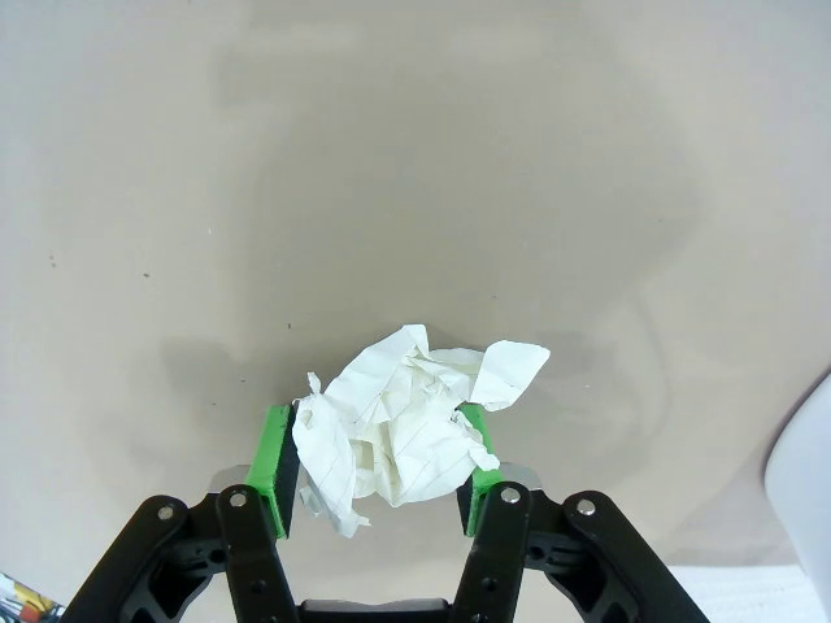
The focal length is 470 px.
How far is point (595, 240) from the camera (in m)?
0.120
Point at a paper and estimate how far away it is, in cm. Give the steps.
Location: (384, 431)
Edge pixels: (307, 469), (547, 349)
Apparent size = sqrt((547 - 307)^2 + (469 - 349)^2) = 268 px
Actual size: about 7.6 cm
Distance from the camera = focal length * actual size / apparent size = 470 * 7.6 / 268 = 13.3 cm
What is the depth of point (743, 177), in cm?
10.9
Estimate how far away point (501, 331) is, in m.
0.134
